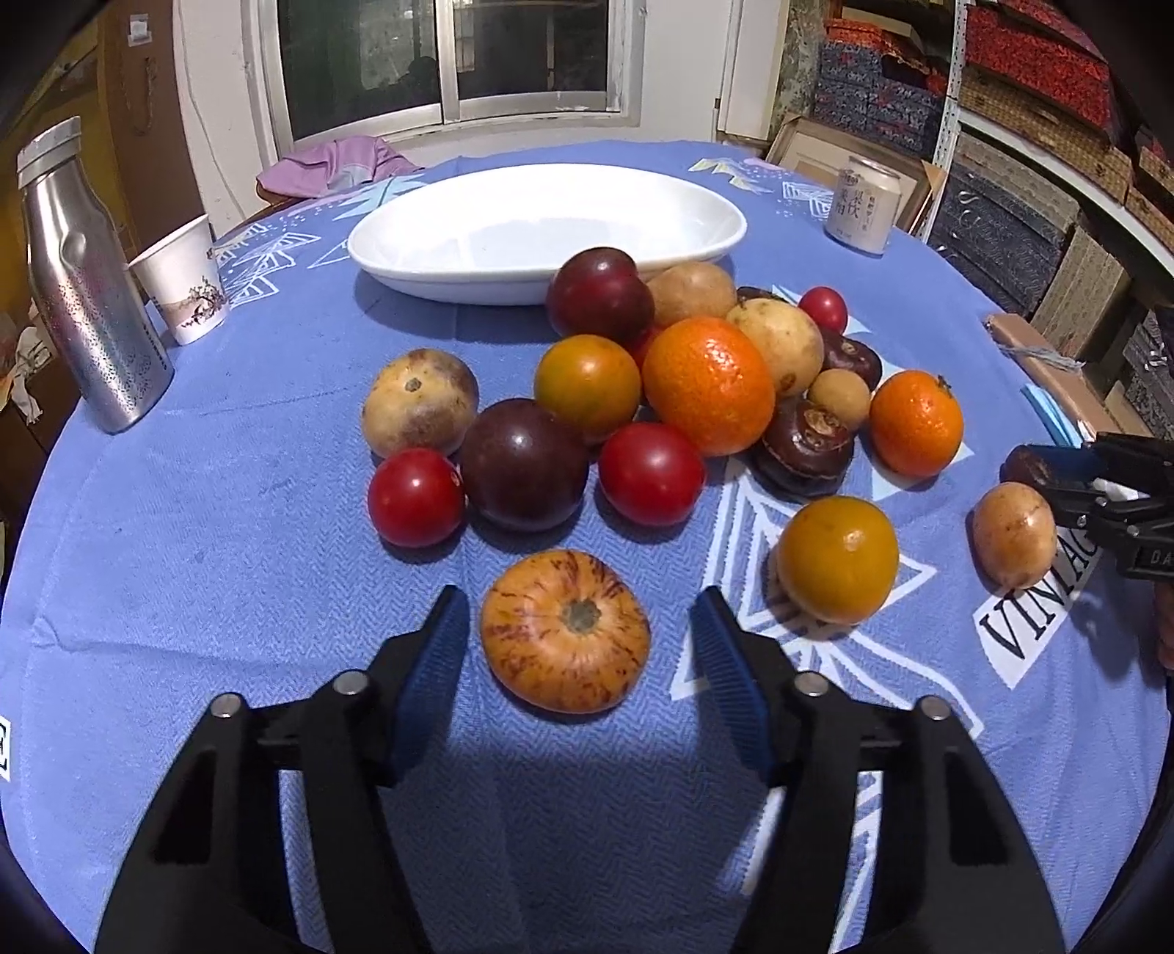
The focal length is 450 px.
Q1. What's the minimum gripper opening that fits around the dark brown fruit at (523, 461)?
Options: 1.9 cm | 3.8 cm | 15.2 cm | 7.6 cm
A1. 3.8 cm

Q2. how far apart the white plate at (491, 236) and the orange fruit at (706, 379)
Options: 109.1 cm | 10.4 cm | 49.9 cm | 22.8 cm
A2. 22.8 cm

Q3. Which one is closer to the lens, the orange fruit at (706, 379) or the white plate, in this image?
Options: the white plate | the orange fruit
A3. the orange fruit

